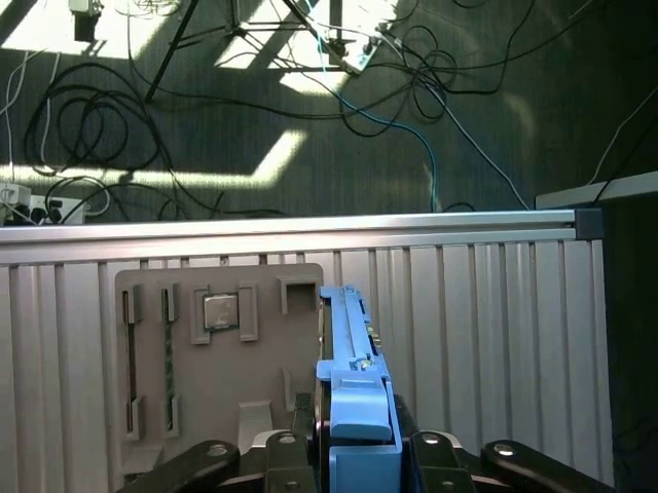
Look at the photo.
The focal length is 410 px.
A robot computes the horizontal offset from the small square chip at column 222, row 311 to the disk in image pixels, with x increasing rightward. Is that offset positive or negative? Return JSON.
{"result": "positive"}
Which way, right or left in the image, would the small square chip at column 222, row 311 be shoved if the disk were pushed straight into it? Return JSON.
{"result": "left"}
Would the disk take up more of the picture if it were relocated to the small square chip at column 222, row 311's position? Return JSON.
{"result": "no"}
